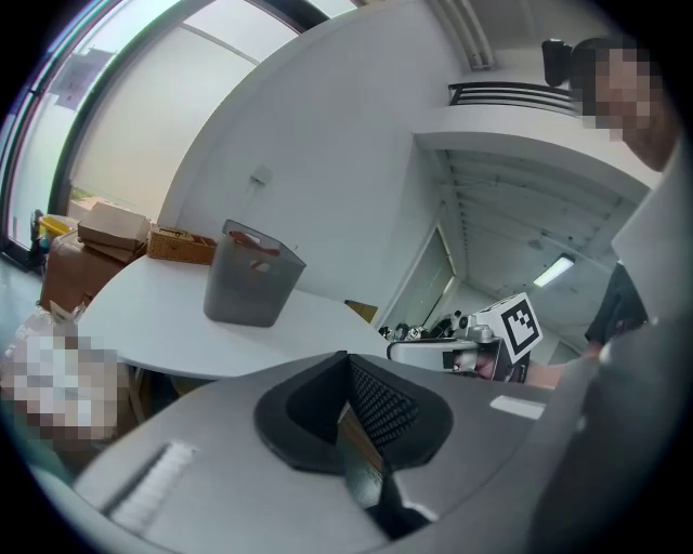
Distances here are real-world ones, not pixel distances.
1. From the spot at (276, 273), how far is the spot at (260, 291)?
7.0 centimetres.
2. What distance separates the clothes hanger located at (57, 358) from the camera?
No clothes hanger in this image.
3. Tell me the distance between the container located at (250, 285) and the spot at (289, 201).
65.9 centimetres.
